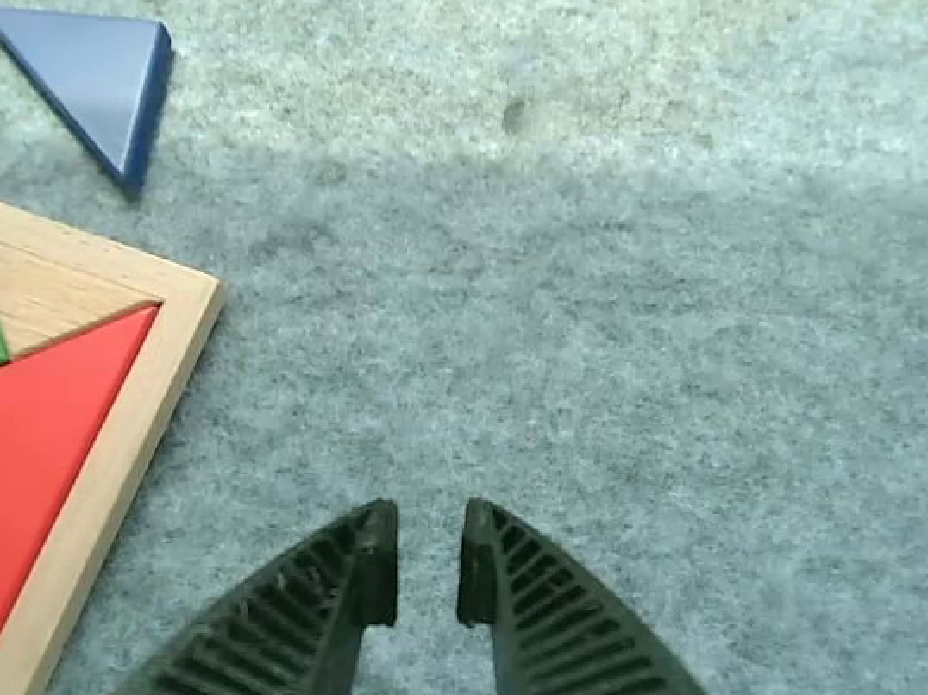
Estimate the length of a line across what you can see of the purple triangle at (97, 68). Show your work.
Actual size ~ 3.3 cm
Endpoints: (53, 107), (154, 21)
Apparent size = sqrt((154 - 53)**2 + (107 - 21)**2) = 133 px
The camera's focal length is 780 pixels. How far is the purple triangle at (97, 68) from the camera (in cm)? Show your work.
Depth = focal length * actual size / apparent size = 780 * 3.3 / 133 = 19.4 cm
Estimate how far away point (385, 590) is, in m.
0.114
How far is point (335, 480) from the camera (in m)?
0.173
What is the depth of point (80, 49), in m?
0.194
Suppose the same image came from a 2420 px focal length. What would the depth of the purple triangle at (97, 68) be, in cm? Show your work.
Depth = focal length * actual size / apparent size = 2420 * 3.3 / 133 = 60.0 cm
